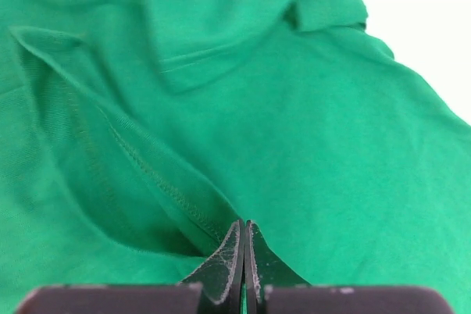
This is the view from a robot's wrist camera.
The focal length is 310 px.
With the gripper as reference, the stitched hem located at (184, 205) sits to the left.
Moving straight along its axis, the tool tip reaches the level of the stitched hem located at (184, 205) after 0.02 meters.
